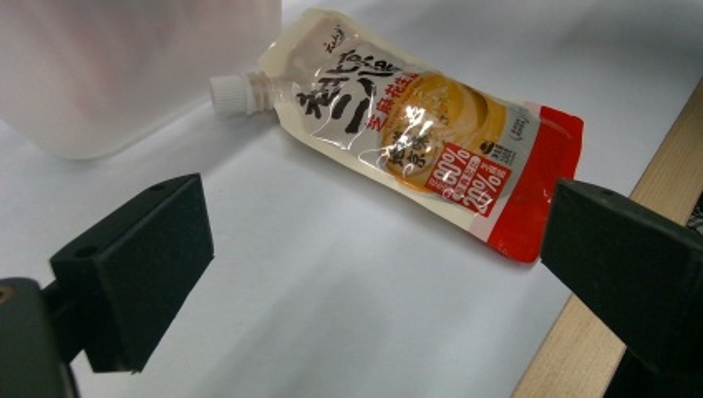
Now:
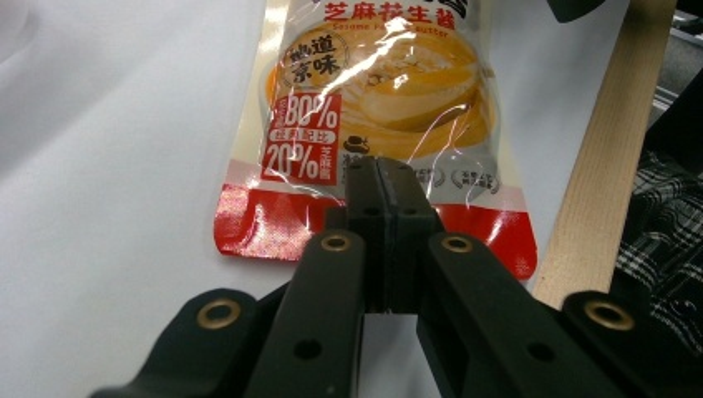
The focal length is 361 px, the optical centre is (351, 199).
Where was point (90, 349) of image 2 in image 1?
[311, 232]
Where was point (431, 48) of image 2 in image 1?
moved
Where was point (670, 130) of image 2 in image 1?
out of view
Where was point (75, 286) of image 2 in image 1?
[302, 197]
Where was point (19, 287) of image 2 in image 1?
[273, 192]
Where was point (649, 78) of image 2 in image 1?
out of view
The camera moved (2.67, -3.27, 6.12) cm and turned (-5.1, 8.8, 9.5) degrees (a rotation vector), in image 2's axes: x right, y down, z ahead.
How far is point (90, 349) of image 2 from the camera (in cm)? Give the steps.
Match in image 1: (311, 232)
Lens distortion: small
Corrected for the turn = (311, 232) rotated by (5.1, -8.8, -9.5) degrees = (258, 211)
Disparity in x = 258 − 90 = 168 px
Pixels from centre = 258 − 351 = -93 px
Depth = (focal length × move right − pixels from centre × move ahead) ÷ disparity = (361 × 2.67 − (-93) × 6.12) ÷ 168 = (963.87 − (-569.16)) ÷ 168 = 1533.03 ÷ 168 = 9.1 cm
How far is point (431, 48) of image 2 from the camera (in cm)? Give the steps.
Match in image 1: it moved, so can't triangulate
Depth ≈ 11.9 cm
